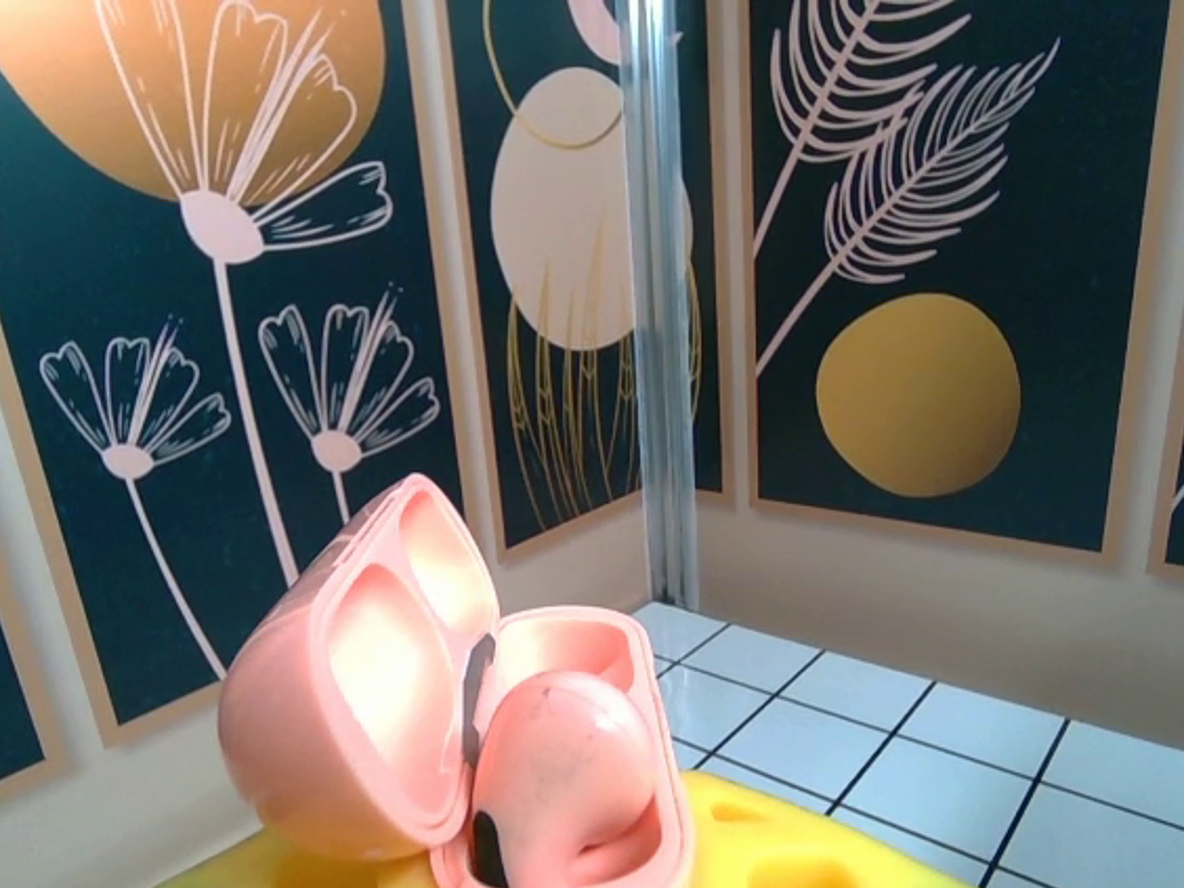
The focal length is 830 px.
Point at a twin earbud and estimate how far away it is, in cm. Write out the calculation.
Location: (574, 767)
Opposite edges: (475, 781), (653, 781)
Size in pixels = 653 - 475 = 178 px
Real size ≈ 1.7 cm
Depth = focal length * real size / size in pixels = 830 * 1.7 / 178 = 7.9 cm
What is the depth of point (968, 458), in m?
0.71
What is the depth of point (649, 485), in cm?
91.3
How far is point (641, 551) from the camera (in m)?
0.93
